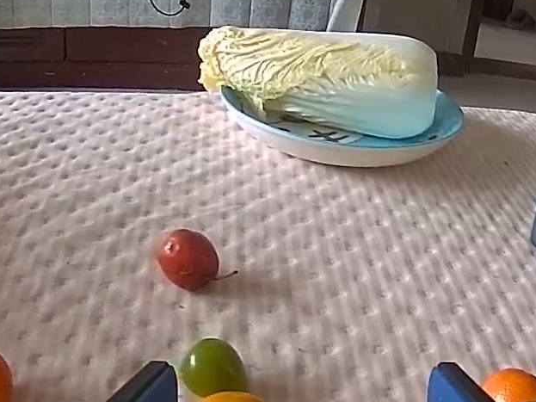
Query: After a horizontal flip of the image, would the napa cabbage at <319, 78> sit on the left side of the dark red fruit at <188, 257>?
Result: Yes
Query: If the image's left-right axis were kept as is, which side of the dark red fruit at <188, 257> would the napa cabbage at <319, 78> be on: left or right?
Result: Right
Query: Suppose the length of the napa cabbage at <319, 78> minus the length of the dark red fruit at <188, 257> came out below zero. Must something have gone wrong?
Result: Yes
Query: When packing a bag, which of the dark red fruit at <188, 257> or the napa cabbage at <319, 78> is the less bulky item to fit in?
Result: The dark red fruit
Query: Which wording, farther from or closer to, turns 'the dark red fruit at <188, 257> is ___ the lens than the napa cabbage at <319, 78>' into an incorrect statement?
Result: Farther from
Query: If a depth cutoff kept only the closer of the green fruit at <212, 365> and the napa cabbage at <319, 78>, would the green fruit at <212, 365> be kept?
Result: Yes
